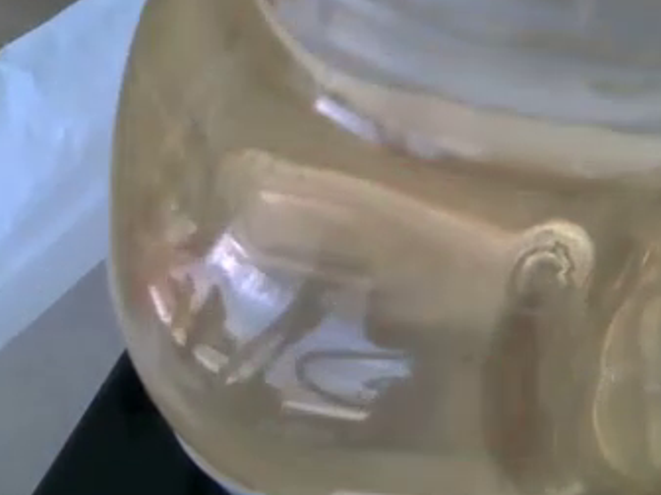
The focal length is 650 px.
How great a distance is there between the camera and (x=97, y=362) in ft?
0.757

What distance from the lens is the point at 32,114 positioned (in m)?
0.162

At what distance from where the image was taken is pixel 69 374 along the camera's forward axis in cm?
22.6

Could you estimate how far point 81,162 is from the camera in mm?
170

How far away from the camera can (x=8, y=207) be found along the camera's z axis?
164 mm

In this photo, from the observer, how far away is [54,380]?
0.224 metres
